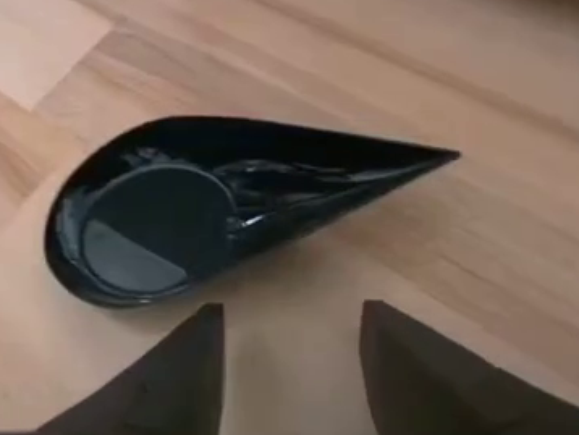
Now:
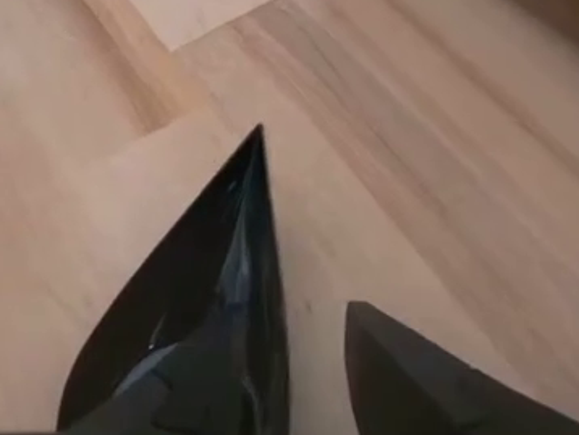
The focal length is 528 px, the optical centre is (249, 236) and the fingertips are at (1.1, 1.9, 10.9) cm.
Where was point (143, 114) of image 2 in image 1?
[16, 182]
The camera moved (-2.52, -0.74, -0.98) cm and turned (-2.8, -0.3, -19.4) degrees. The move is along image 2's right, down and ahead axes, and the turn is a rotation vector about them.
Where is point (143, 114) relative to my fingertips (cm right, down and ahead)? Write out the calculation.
In image 1: (16, 182)
Lens distortion: small
Corrected for the turn = (16, 182) rotated by (2.8, 0.3, 19.4) degrees = (53, 82)
Shift in x = 53 - 143 = -90 px
Pixels from centre = 53 - 249 = -196 px
Depth = (focal length * move right - pixels from centre * move ahead) / shift = (528 * (-2.52) - (-196) * (-0.98)) / (-90) = (-1330.56 - 192.08) / (-90) = -1522.64 / (-90) = 16.9 cm
Right of the camera = (x - centre x) * depth / focal length = (143 - 249) * 16.9 / 528 = -3.4 cm
Down from the camera = (y - centre y) * depth / focal length = (114 - 236) * 16.9 / 528 = -3.9 cm
From the fingertips = (right, down, depth) - fingertips = (-3.4, -3.9, 16.9) - (1.1, 1.9, 10.9) = (-4.5, -5.8, 6.0) cm
Would closing now pinch that exact spot? no
